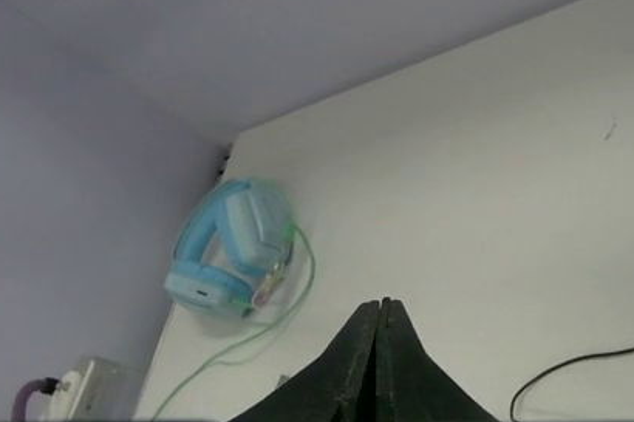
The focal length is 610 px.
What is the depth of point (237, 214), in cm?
71.4
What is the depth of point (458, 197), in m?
0.62
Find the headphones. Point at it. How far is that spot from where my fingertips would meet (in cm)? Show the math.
Where the fingertips would meet: pixel (382, 312), depth ~ 14.9 cm
Headphones: pixel (243, 212), depth ~ 71.5 cm
Forward = object depth - fingertip depth = 71.5 - 14.9 = 56.6 cm
Right of the fingertips ~ -18.2 cm
Down from the fingertips ~ -4.4 cm
Straight-line distance = sqrt(forward**2 + right**2 + down**2) = sqrt(56.6**2 + (-18.2)**2 + (-4.4)**2) = 59.6 cm
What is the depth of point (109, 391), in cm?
37.8
